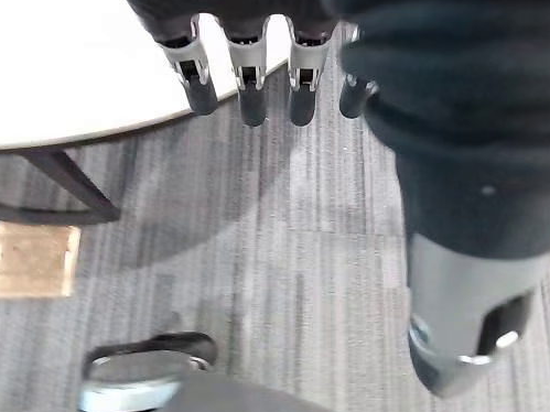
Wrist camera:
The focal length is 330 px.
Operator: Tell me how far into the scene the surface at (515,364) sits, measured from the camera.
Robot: The surface at (515,364) appears at a camera distance of 27.8 inches.
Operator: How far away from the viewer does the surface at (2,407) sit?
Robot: The range from the camera to the surface at (2,407) is 22.0 inches.
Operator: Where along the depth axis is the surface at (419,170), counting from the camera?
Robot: As far as I can tell, the surface at (419,170) is 2.5 inches from the camera.
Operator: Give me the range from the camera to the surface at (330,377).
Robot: Seen from the camera, the surface at (330,377) lies at a depth of 25.2 inches.
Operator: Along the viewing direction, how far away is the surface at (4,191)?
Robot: The surface at (4,191) sits 23.8 inches from the camera.
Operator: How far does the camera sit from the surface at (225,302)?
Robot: The surface at (225,302) has a depth from the camera of 24.9 inches.
